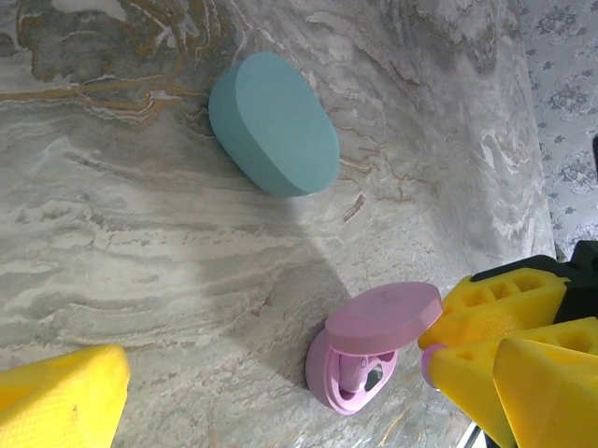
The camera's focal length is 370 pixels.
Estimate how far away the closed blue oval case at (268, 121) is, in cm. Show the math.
Actual size ≈ 5.7 cm
Edge pixels: (230, 67), (319, 191)
Apparent size = √((319 - 230)² + (191 - 67)²) = 153 px
Depth = focal length × actual size / apparent size = 370 × 5.7 / 153 = 13.8 cm
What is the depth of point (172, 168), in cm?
13.2
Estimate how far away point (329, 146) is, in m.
0.16
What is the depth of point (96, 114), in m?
0.12
